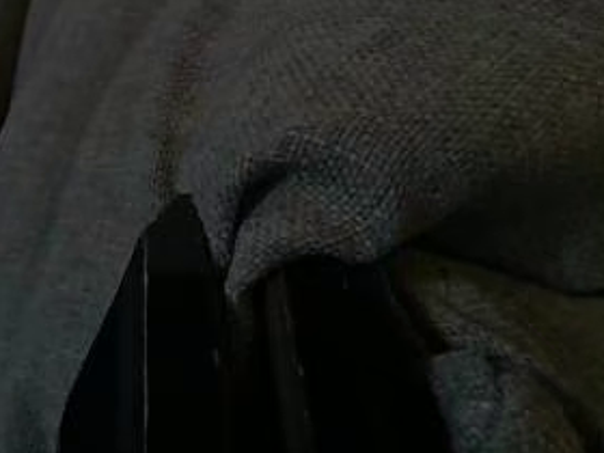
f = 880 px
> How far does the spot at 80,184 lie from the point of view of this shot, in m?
roughly 0.123 m
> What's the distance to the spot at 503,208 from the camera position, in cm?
roughly 9.6 cm
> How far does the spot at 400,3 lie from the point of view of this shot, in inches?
roughly 3.9 in
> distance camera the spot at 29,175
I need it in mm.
roughly 130 mm
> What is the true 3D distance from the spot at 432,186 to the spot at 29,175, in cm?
roughly 6.8 cm
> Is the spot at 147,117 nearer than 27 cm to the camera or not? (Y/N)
Y
